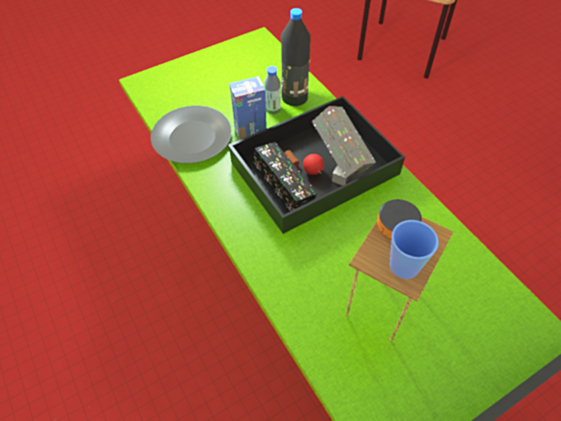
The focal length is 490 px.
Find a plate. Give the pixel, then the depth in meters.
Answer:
(191, 133), 1.531 meters

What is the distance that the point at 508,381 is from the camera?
3.533ft

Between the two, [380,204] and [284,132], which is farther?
[284,132]

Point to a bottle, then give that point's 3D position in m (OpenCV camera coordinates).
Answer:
(295,60), at (0.046, -0.445, 1.462)

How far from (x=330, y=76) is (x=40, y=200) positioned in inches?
62.05

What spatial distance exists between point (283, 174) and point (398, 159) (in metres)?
0.324

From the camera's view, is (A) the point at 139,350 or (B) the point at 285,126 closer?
(B) the point at 285,126

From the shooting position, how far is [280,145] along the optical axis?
150.0 centimetres

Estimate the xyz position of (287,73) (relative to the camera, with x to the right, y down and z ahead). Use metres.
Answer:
(0.020, -0.421, 1.508)

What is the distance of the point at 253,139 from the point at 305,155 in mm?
164

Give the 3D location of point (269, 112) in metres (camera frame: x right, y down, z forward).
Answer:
(-0.035, -0.315, 1.583)

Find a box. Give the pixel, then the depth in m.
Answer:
(248, 106), 1.421 m

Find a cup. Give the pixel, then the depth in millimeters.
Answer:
(413, 245), 943 millimeters

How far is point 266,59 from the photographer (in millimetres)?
1753

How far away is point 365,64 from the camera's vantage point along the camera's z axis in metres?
2.727

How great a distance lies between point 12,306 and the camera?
1884mm

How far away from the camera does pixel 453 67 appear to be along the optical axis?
2.706 m

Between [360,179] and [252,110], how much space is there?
38.1 cm

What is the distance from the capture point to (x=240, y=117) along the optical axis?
1.445 m

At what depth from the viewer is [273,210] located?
4.250ft

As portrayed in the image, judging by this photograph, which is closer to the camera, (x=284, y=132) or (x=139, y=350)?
(x=284, y=132)
